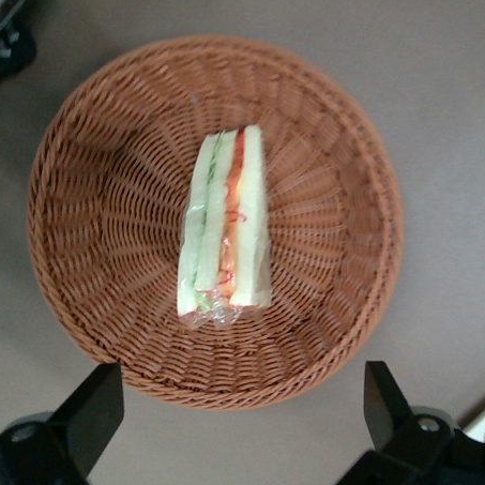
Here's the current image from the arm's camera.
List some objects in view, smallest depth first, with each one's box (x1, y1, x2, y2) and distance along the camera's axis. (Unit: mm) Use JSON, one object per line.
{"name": "wrapped sandwich", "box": [178, 125, 271, 328], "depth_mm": 258}
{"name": "brown wicker basket", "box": [28, 36, 403, 409], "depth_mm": 363}

